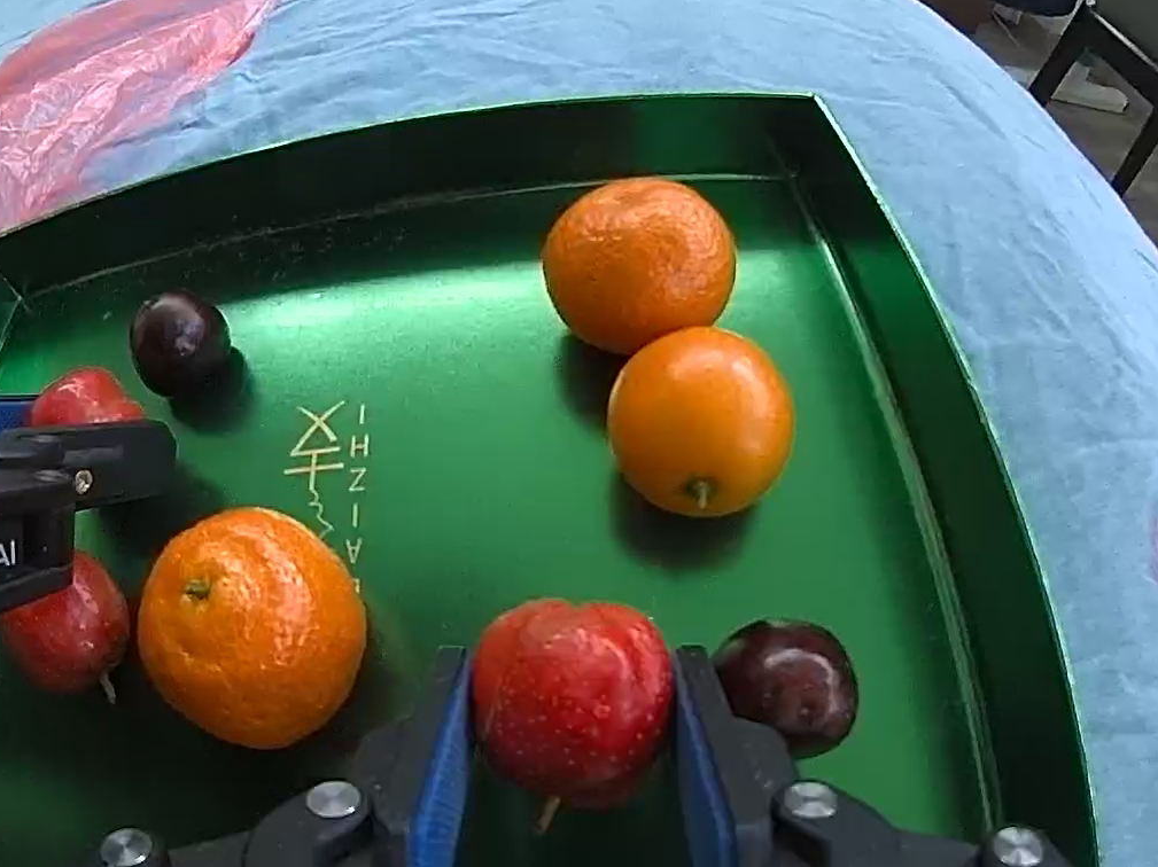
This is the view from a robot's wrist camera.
[request] If we moved the orange at (248, 611) instead of the camera, which way sideways would it need to go to be horizontally centred in the photo?
[reply] right
[request] Tell me the move, in the camera's own directions (left/right, up/down, forward/back), that brings the orange at (248, 611) to where the red apple at (574, 684) is. [millimetres] Positive means right and down and forward.
[reply] (54, 8, -8)
[request] Is the red apple under 60mm across? Reply YES or NO.
[reply] YES
